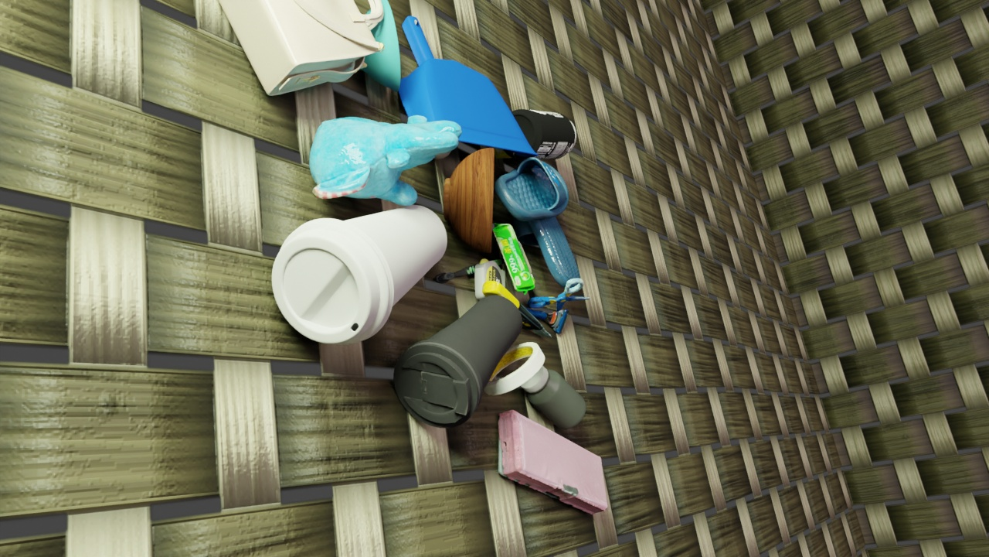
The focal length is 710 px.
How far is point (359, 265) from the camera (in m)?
0.72
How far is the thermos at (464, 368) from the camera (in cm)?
88.9
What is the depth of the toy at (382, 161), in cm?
82.5
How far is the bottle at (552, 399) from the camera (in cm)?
104.3
